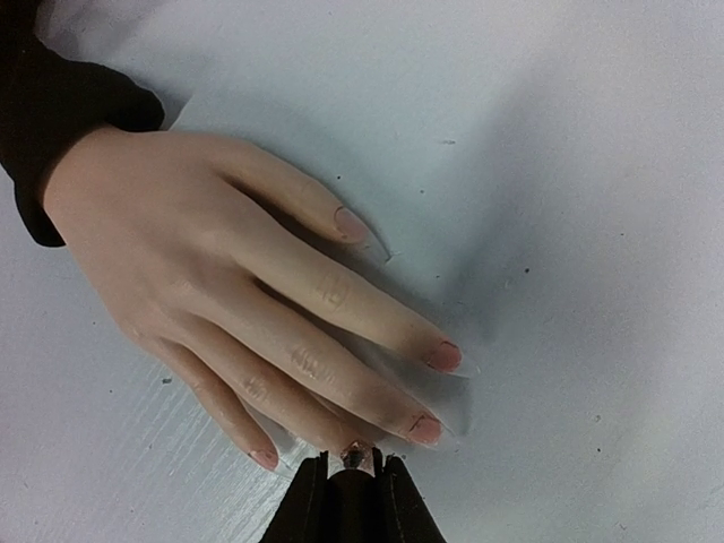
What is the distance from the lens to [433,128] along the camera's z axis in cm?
14.8

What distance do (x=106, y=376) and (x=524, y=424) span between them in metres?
0.18

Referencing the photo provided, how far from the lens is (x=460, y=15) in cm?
15.7

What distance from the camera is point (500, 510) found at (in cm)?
11.9

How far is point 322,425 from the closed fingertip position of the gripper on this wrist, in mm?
29

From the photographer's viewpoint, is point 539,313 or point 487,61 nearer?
point 539,313

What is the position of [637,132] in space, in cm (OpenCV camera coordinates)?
(12.7, -6.3, 13.5)

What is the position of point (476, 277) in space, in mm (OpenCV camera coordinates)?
(44, 2, 136)

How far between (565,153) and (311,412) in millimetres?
139

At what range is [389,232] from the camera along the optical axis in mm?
143

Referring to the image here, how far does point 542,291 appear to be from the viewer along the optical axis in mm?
131

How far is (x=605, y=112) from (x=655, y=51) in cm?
6.7

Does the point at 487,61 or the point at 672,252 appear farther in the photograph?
the point at 487,61

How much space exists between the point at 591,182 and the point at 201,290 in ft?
0.49

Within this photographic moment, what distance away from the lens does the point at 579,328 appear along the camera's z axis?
0.416 feet

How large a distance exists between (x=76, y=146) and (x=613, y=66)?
0.810ft

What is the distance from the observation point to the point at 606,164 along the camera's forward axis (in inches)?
5.33

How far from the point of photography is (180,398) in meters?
0.14

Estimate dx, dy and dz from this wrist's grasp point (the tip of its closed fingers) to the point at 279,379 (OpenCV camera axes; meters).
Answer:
(-0.026, -0.017, 0.026)

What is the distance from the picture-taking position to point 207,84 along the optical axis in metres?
0.17

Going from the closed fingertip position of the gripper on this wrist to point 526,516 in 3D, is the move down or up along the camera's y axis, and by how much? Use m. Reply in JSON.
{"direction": "down", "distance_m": 0.040}

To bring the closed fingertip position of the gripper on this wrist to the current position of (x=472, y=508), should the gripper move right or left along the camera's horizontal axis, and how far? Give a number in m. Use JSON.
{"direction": "right", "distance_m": 0.041}

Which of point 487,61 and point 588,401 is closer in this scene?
point 588,401

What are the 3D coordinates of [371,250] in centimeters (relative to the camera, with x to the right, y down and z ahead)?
(0.6, -0.8, 13.8)

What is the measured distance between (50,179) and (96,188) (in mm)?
29
